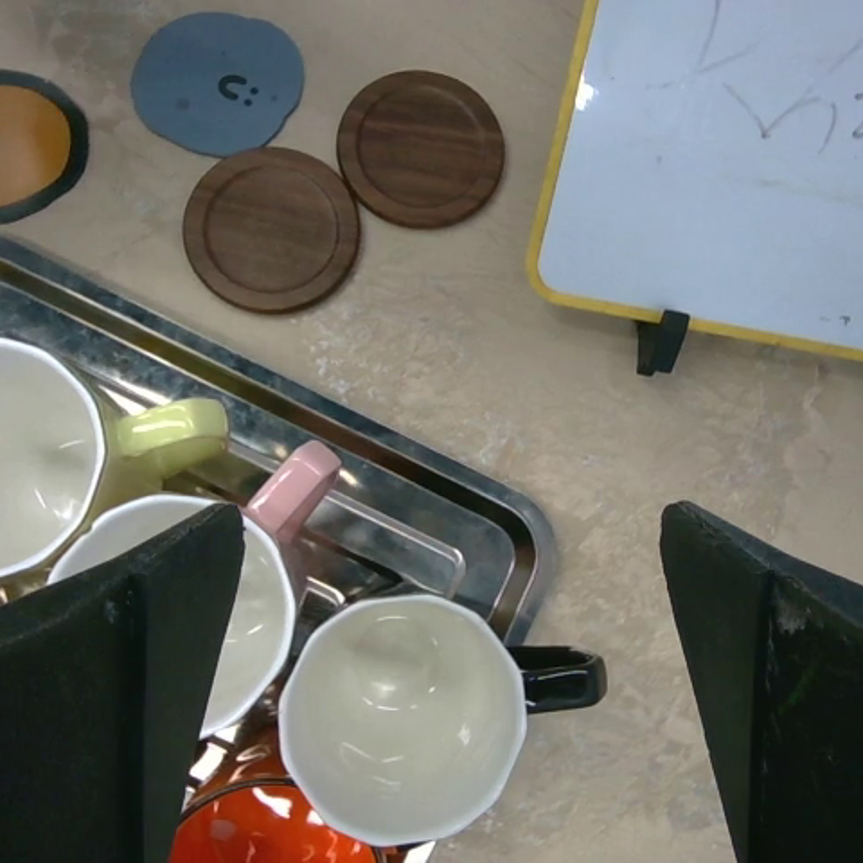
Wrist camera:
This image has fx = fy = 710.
Compute the position of the pinkish-white cup relative to the camera in centimeters. Axis convention: x right, y down, z forward.
Answer: (-6.8, 6.3, 24.4)
